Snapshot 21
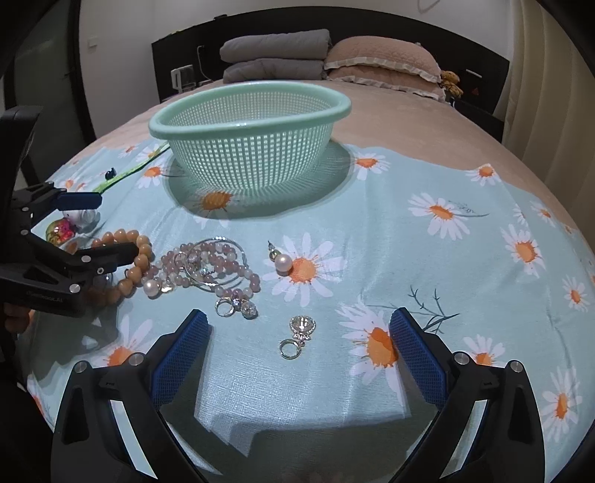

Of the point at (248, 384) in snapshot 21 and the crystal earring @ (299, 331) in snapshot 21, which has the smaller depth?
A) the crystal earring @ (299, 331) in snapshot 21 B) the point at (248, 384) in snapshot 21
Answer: B
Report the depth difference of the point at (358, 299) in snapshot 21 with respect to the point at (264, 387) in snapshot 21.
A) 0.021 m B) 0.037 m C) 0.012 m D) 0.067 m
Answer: B
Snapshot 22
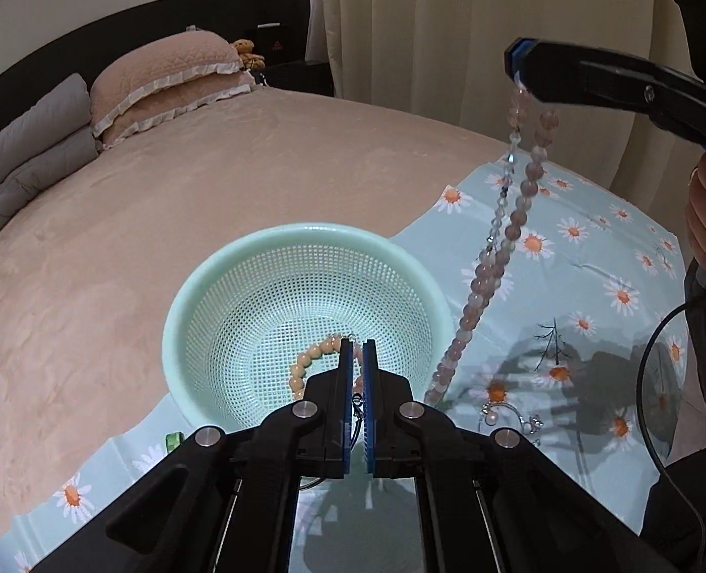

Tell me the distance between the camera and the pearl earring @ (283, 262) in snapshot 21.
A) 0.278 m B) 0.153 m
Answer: B
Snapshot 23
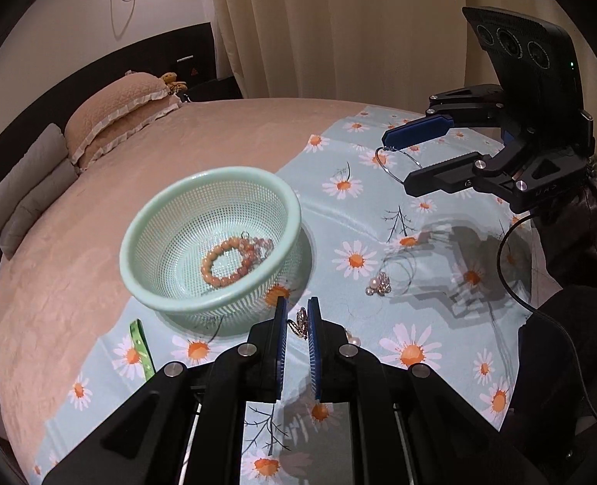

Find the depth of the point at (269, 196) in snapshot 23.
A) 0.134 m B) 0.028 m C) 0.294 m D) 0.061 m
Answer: C
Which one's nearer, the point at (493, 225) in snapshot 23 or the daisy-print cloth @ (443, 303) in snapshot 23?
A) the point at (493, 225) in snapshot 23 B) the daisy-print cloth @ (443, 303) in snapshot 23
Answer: B
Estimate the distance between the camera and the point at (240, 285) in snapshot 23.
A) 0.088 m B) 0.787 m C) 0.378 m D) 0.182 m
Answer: D
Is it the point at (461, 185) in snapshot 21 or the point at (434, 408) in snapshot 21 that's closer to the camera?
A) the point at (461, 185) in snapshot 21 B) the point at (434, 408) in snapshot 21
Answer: B
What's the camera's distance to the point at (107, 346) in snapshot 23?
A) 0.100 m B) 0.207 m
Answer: B
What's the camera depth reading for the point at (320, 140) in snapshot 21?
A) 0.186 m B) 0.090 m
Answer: A
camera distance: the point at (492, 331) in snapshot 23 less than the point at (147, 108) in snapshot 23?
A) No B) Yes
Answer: B
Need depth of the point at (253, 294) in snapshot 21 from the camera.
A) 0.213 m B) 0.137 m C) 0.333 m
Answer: B
